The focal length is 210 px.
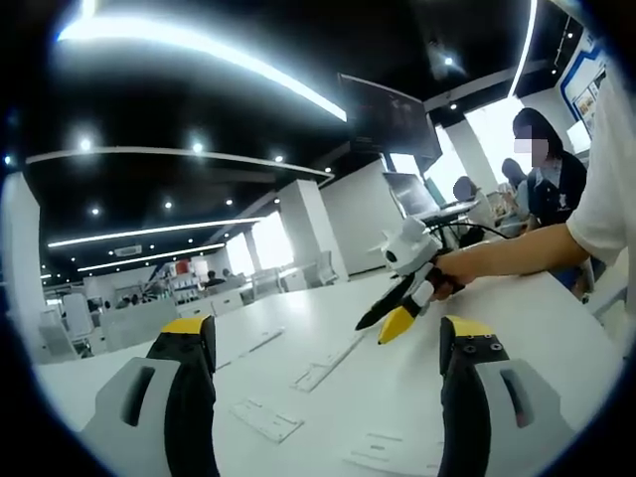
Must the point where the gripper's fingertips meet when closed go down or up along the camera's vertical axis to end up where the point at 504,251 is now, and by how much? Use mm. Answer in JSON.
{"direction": "up", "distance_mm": 23}

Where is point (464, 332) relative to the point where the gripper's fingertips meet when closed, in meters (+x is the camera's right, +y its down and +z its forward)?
(0.073, -0.001, -0.043)

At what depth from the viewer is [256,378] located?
25.9 cm

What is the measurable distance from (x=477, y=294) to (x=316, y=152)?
4.061 metres

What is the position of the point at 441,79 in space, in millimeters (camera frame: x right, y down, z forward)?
(2054, -2741, 2560)

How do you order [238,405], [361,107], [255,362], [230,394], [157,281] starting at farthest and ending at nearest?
[157,281] > [361,107] > [255,362] > [230,394] > [238,405]

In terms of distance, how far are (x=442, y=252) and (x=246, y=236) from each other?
20.530 feet

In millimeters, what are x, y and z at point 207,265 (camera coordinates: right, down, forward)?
(-3516, 933, 5476)

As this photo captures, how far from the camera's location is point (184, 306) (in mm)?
1757

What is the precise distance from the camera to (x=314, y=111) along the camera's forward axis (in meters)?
2.809

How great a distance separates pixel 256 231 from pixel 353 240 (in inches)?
112.11

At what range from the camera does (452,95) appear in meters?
2.909

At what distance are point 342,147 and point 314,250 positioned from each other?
2180 mm

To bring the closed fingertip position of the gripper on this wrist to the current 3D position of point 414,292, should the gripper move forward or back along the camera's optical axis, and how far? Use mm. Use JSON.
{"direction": "forward", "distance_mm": 122}

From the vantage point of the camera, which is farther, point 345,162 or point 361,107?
point 345,162

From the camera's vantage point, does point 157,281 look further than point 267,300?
Yes

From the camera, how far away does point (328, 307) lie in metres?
0.581

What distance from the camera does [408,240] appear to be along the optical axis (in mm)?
311

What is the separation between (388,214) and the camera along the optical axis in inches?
182.42

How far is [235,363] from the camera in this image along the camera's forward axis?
32.8 cm

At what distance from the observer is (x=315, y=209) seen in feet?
14.683

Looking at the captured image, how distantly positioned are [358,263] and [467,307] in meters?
4.892

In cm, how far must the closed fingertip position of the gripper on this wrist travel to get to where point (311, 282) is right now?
249.7

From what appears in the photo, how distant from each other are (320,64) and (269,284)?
274.0cm

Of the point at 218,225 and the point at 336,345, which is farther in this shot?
the point at 218,225

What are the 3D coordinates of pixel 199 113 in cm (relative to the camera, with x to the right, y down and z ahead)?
(-160.6, -152.4, 198.4)

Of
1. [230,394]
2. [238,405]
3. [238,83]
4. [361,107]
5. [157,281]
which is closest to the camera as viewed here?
[238,405]
